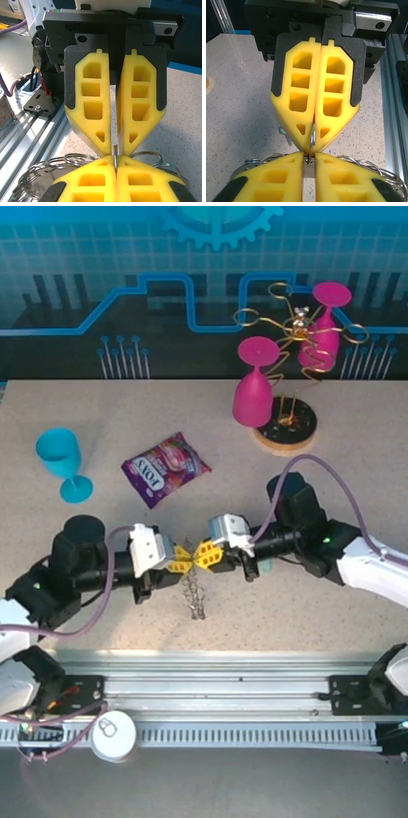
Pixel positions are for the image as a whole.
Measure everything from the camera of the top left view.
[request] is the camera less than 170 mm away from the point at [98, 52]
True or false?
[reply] True.
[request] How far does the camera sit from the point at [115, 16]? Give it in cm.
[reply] 11.2 cm.
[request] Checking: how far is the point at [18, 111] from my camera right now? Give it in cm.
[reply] 37.2 cm.
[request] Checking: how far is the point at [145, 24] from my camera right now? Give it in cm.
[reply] 10.9 cm.
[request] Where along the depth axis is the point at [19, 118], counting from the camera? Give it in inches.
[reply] 14.1 in.
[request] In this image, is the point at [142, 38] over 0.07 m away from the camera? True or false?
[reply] True.
